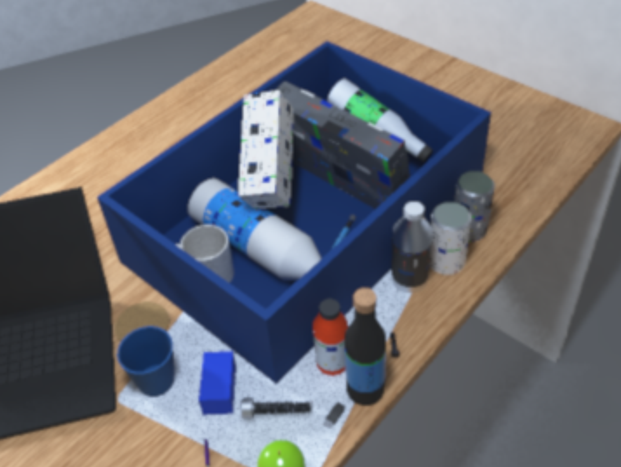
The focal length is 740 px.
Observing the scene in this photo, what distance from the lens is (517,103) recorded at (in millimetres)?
1625

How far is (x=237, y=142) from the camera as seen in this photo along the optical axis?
144.2 centimetres

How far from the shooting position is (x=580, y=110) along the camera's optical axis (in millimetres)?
1597

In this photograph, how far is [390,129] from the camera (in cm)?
141.5

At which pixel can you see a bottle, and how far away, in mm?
(376,115), 1422 mm

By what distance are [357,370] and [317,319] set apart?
0.097 metres

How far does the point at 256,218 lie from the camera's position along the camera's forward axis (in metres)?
1.299

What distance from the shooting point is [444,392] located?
2168 mm

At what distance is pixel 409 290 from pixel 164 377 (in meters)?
0.435

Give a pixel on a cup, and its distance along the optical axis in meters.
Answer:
(148, 356), 1.194 meters

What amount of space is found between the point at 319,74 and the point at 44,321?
28.85 inches

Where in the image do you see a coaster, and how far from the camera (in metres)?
[141,318], 1.275 metres

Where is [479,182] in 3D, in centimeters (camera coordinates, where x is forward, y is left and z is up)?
(128.8, -29.7, 9.1)

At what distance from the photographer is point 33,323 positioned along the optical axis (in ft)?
4.166

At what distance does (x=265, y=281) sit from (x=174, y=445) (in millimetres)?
326

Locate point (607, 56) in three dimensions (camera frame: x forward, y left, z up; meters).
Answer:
(1.487, -0.611, 0.363)

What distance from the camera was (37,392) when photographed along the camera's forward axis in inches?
46.35
